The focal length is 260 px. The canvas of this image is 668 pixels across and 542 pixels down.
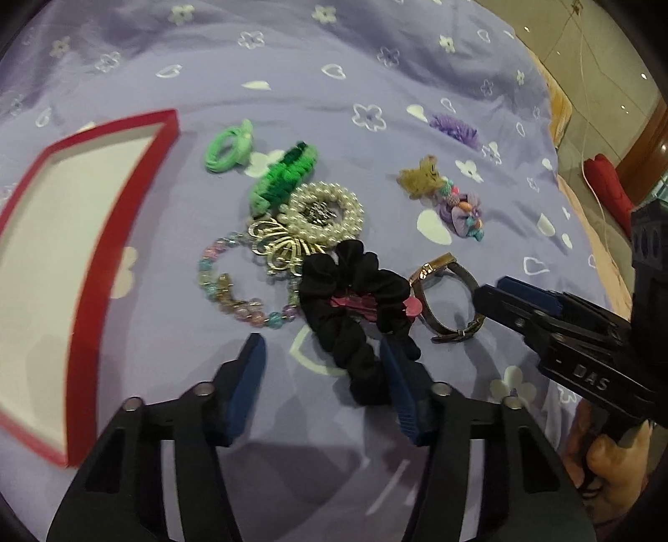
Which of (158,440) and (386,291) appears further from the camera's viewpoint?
(386,291)

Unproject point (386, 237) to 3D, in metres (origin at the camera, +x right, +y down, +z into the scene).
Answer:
(0.048, -0.028, 0.189)

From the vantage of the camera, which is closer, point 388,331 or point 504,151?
point 388,331

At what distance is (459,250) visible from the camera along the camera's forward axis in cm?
20.3

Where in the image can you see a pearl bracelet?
(326,211)

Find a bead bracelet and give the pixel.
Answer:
(225, 287)

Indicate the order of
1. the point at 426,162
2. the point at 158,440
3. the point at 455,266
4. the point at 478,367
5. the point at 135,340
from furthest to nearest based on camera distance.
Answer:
1. the point at 426,162
2. the point at 455,266
3. the point at 478,367
4. the point at 135,340
5. the point at 158,440

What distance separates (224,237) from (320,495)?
0.159 metres

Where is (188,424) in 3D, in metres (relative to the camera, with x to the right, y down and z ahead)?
(-0.040, 0.045, 0.060)

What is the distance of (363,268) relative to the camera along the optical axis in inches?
5.23

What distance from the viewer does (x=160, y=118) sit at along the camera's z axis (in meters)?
0.184

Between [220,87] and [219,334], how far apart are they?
0.944 ft

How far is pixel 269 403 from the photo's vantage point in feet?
0.370

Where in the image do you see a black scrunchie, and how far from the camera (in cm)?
[354, 309], 14.1 cm

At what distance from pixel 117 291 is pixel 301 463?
14.2cm

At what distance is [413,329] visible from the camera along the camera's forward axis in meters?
0.153

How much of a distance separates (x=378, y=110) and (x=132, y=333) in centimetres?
32.3

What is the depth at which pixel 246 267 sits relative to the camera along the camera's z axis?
152 mm

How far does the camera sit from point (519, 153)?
43.6 centimetres

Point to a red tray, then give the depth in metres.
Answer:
(125,216), 0.133 metres

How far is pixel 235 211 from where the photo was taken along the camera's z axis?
6.73 inches
